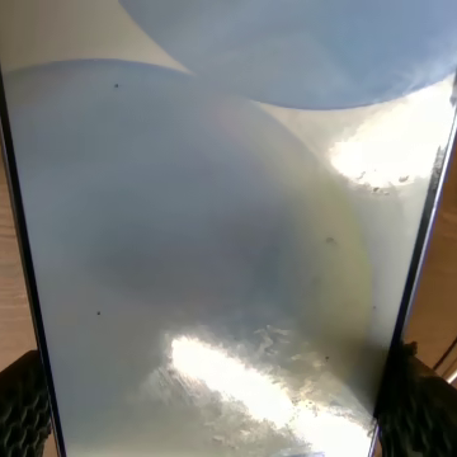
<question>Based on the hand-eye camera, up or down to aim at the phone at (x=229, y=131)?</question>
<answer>Up</answer>
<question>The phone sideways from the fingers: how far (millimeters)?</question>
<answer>6 mm to the right</answer>
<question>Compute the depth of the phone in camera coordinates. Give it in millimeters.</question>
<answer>69 mm</answer>
